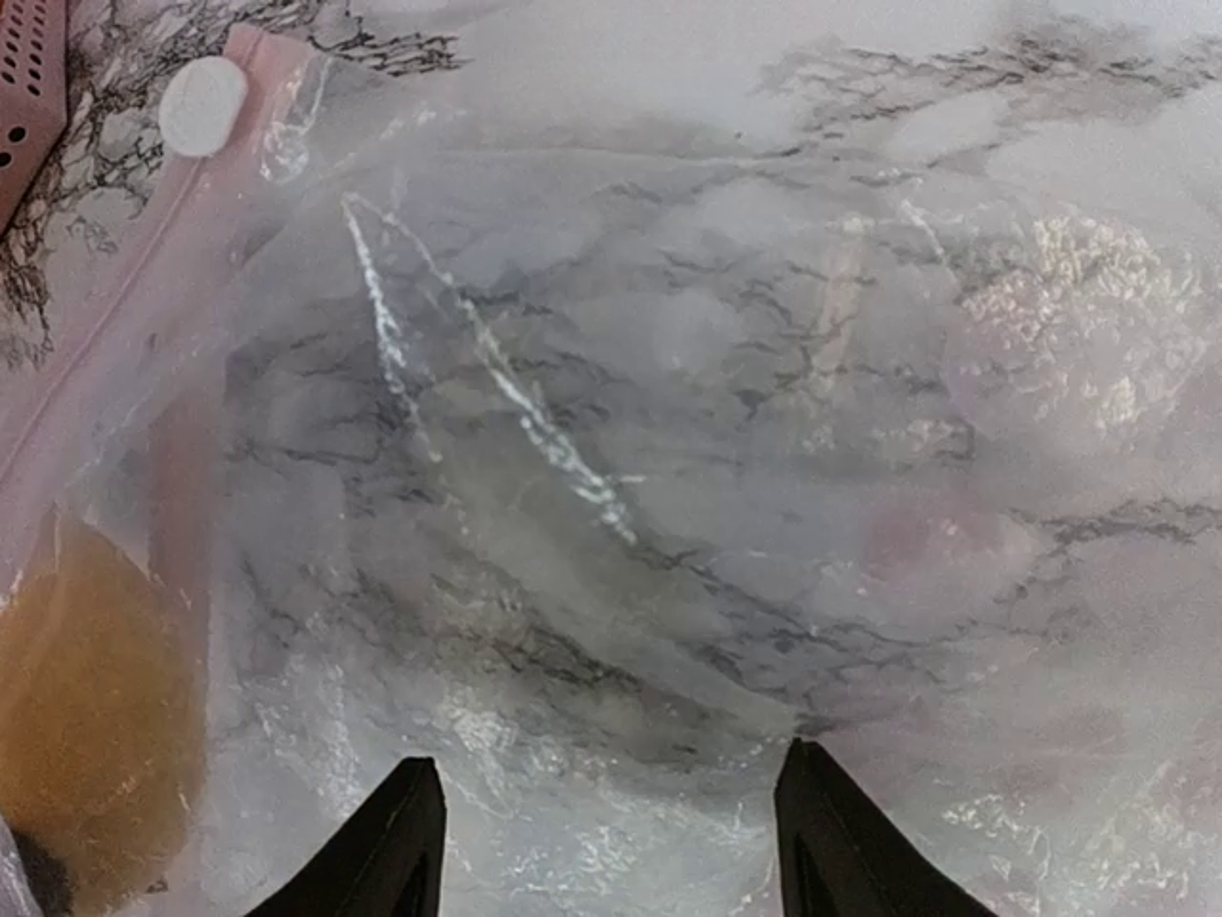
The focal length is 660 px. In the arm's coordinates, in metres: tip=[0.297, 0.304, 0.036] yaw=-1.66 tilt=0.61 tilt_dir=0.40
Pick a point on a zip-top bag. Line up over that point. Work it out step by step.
Zip-top bag: at (631, 440)
Spot straight below the gripper: (650, 729)
Error right in the picture ≈ -0.003 m
Error up in the picture ≈ 0.055 m
Picture right, in the arm's axes = (cos(yaw), sin(yaw)) = (cos(-1.66), sin(-1.66)) = (-0.089, -0.996)
Picture up, in the arm's axes = (-sin(yaw), cos(yaw)) = (0.996, -0.089)
Move = error right × picture right + error up × picture up = -0.003 × (-0.089, -0.996) + 0.055 × (0.996, -0.089) = (0.055, -0.002) m
Goal = tip + move = (0.297, 0.304) + (0.055, -0.002) = (0.352, 0.302) m
Length of the move = √(0.055² + (-0.002)²) = 0.055 m
Lined up to begin with (within 0.02 m)? 0.055 ≥ 0.02, so no
